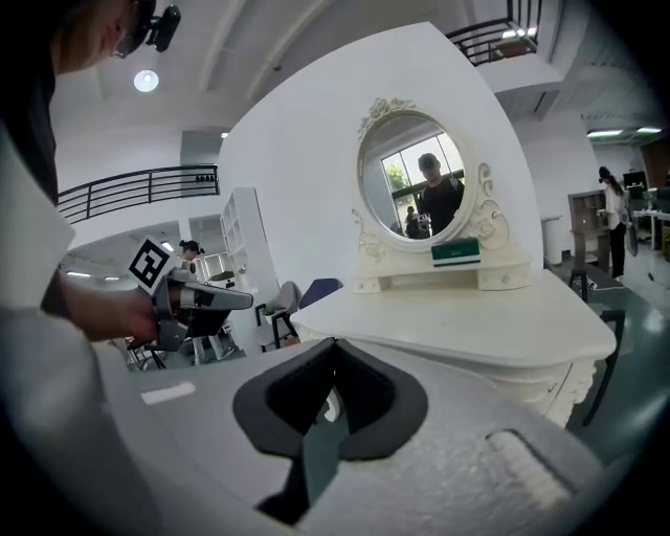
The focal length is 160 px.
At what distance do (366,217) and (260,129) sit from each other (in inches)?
62.02

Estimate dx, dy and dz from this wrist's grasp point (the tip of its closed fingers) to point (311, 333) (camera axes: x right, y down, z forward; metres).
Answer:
(-0.077, 0.199, 0.442)

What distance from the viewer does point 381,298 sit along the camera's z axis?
61.1cm

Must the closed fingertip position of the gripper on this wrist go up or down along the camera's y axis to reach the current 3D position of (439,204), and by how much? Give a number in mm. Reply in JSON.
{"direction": "up", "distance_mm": 288}

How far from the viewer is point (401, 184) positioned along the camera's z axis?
0.62 metres

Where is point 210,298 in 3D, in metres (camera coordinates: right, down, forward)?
(-0.173, 0.048, 0.187)

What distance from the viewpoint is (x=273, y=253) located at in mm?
1590

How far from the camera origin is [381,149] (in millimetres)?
616

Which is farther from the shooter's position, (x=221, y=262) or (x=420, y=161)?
(x=221, y=262)

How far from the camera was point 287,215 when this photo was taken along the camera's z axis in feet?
4.06

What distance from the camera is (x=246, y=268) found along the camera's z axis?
1.93 meters

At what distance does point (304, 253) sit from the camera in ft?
3.96

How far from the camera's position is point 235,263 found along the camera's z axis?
2058 millimetres

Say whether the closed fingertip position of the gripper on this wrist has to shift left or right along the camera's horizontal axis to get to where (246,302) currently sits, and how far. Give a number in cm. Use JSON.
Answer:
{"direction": "left", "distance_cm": 12.7}

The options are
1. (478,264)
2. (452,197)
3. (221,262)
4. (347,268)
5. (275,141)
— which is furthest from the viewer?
(221,262)

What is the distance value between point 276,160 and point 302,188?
18.15 inches

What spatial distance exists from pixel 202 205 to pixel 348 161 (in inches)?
134.46

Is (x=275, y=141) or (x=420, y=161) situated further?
(x=275, y=141)

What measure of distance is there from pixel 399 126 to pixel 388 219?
0.42 meters

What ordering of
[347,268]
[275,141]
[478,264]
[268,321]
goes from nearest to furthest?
[478,264] → [347,268] → [275,141] → [268,321]

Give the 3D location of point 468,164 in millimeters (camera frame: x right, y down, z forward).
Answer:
(466, -347, 398)

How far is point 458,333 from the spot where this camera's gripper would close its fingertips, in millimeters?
343

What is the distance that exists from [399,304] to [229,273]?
280.6 cm

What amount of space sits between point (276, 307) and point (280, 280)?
0.32m

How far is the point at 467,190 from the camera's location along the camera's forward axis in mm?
428

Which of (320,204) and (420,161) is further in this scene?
(320,204)

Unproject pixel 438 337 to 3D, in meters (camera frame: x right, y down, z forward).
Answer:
(0.228, 0.161, 0.294)
